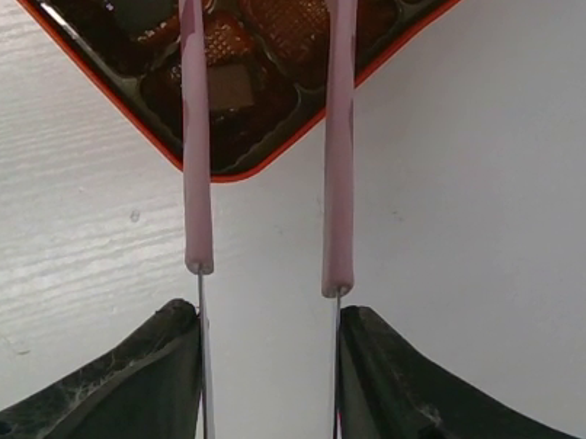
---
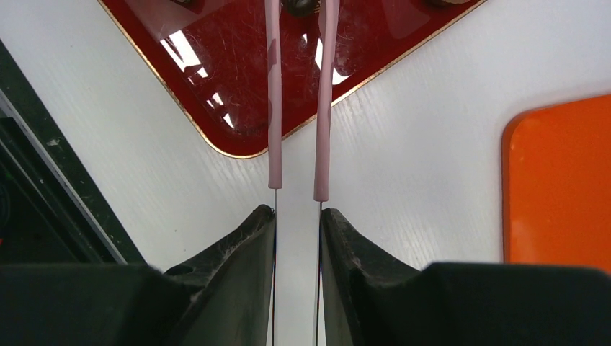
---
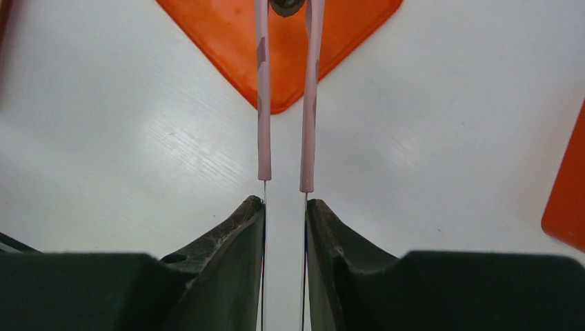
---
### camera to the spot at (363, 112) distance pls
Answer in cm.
31.2

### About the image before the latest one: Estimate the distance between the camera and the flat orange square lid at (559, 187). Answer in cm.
24.3

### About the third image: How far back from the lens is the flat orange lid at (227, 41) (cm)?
28.4

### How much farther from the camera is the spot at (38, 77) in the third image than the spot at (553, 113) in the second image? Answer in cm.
5.5

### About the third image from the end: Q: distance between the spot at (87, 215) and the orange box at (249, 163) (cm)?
9.5

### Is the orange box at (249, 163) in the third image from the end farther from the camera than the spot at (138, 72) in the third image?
No.

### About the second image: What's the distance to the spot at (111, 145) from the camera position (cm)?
23.0

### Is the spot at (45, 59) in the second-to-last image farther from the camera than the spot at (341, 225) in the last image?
Yes.

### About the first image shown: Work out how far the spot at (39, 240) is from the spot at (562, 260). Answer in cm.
24.6

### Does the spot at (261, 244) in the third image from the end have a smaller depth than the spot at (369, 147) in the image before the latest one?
No.

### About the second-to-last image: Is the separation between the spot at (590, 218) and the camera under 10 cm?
No.

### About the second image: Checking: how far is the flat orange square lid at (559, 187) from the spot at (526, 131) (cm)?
5.7

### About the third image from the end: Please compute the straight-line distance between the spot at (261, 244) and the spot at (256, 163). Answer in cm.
8.1

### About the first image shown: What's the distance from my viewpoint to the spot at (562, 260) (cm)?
31.1

